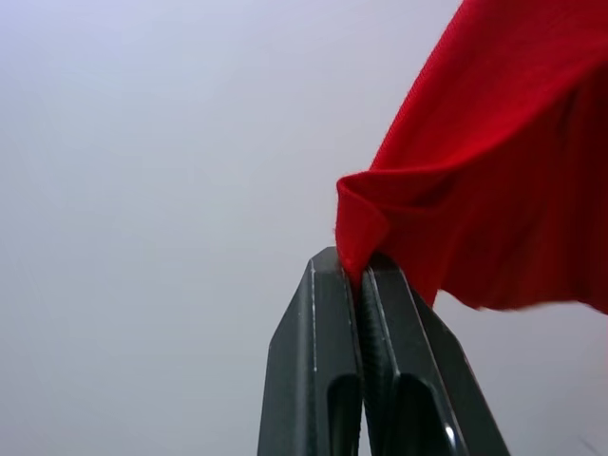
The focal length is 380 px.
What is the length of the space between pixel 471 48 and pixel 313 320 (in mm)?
75

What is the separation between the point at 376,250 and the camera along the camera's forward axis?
8.1 centimetres

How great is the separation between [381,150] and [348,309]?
0.04m

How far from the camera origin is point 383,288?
7.3cm

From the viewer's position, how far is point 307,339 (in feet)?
0.21

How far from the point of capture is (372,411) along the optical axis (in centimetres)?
6.7

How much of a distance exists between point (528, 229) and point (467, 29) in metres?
0.07

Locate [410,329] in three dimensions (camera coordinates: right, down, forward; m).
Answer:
(0.019, 0.018, 0.065)

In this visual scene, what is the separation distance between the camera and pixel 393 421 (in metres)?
0.06

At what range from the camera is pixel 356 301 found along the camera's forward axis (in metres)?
0.08

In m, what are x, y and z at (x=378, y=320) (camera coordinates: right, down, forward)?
(0.013, 0.017, 0.068)

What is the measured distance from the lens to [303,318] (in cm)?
6.7

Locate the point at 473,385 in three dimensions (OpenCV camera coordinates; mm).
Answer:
(27, 25, 59)

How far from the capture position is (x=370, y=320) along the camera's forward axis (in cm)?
7.0

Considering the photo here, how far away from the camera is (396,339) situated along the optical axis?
0.208ft
